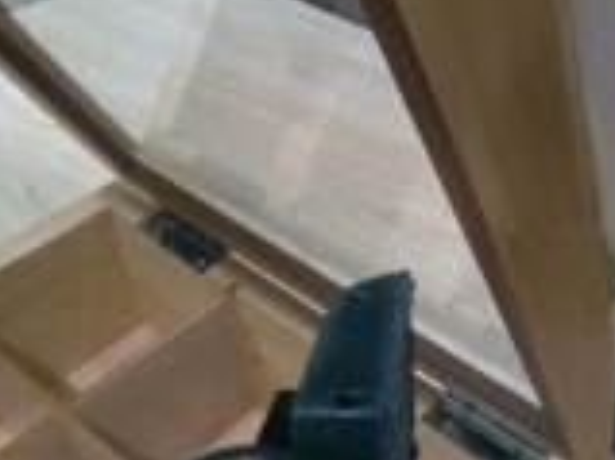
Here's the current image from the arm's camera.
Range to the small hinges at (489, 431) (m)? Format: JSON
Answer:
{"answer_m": 0.238}
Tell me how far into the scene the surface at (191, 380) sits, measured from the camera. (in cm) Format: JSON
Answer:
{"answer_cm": 29.4}
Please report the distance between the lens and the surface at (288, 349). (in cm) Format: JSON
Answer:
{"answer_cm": 28.7}
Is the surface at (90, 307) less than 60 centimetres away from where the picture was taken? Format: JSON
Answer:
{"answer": true}
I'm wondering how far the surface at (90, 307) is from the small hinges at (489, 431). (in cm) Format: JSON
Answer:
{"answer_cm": 17.6}
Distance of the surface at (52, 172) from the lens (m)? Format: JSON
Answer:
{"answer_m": 0.476}
